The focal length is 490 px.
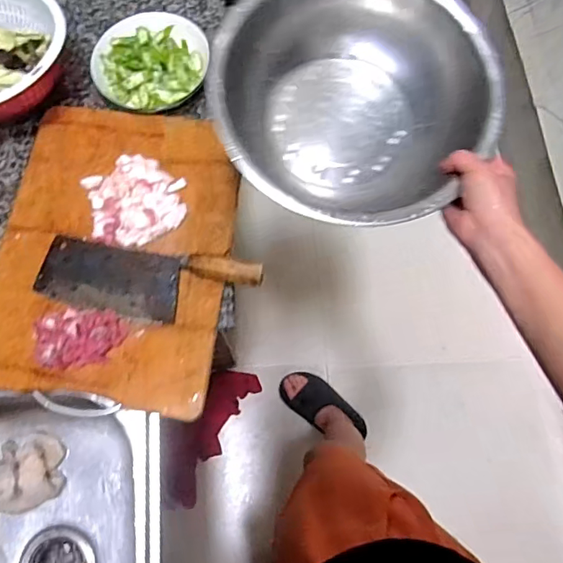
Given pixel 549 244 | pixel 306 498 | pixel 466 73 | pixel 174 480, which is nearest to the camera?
pixel 466 73

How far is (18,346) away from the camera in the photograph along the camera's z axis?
1.850ft

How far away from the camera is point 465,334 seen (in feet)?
4.276

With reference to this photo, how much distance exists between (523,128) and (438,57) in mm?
1061

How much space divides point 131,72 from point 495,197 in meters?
0.502

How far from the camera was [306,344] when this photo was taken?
4.453ft

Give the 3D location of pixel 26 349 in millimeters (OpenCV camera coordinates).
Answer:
(-308, 80, 564)

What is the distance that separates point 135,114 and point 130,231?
0.188 meters

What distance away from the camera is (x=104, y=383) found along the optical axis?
55.8 cm

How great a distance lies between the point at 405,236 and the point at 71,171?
0.920m

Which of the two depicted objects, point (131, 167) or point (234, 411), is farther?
point (234, 411)

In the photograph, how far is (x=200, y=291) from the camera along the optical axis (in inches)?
23.38

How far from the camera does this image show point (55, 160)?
62.8 cm

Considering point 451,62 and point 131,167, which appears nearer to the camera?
point 451,62

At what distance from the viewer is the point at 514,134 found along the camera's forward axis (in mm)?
1435

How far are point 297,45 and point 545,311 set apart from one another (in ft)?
1.153

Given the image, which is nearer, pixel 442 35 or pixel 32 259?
pixel 442 35

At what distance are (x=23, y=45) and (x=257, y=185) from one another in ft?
1.512

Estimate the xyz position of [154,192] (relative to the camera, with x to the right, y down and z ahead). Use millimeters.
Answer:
(-164, -115, 607)

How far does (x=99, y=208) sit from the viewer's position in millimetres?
599

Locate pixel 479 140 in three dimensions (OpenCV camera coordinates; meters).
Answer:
(0.189, -0.138, 0.488)

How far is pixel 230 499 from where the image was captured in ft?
4.018

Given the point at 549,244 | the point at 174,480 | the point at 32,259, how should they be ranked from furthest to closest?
the point at 549,244, the point at 174,480, the point at 32,259
